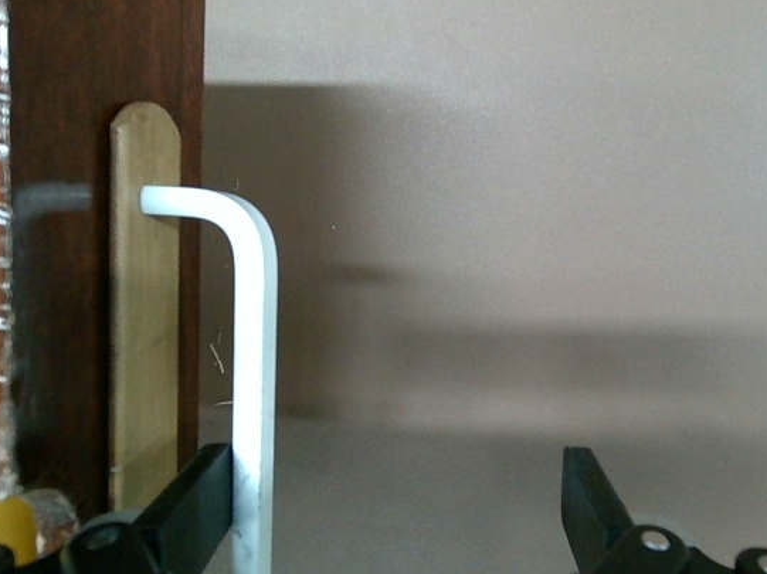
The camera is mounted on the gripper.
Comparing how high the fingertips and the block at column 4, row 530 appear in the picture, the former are higher.
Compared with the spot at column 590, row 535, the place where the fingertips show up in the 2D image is higher.
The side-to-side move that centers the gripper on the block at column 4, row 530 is 9 cm to the left.
